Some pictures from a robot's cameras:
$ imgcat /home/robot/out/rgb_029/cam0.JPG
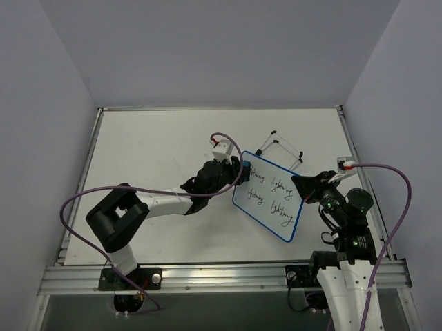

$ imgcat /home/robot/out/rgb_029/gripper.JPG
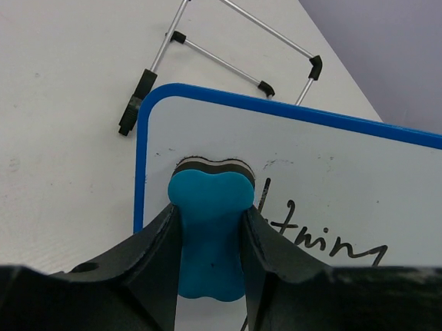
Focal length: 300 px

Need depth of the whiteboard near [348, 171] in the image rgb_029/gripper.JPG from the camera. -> 15.4cm
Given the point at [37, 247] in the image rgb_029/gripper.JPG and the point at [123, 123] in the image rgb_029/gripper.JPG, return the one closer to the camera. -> The point at [37, 247] in the image rgb_029/gripper.JPG
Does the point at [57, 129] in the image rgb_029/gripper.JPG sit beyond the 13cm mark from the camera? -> Yes
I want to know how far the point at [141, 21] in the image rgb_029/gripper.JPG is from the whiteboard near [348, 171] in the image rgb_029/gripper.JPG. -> 32.3cm
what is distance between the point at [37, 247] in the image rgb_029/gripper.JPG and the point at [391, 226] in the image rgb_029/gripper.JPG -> 24.0cm
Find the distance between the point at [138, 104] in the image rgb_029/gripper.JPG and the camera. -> 27.9cm
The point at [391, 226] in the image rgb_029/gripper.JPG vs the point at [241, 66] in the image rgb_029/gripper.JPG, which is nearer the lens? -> The point at [391, 226] in the image rgb_029/gripper.JPG
